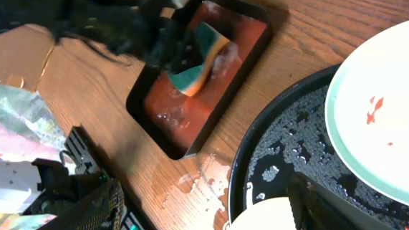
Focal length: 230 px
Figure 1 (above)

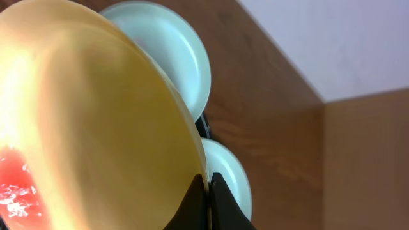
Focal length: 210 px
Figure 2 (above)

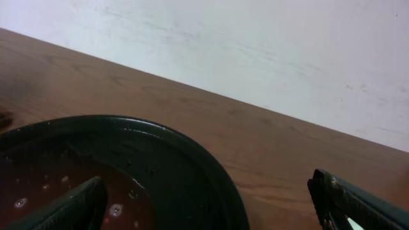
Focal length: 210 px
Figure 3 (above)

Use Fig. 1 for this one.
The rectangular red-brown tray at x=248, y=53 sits 372 mm from the camera.
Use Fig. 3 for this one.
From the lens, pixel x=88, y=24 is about 605 mm away.
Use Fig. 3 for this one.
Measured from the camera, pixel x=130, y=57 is 626 mm away.
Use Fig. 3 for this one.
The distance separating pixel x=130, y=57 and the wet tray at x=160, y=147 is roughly 382 mm.
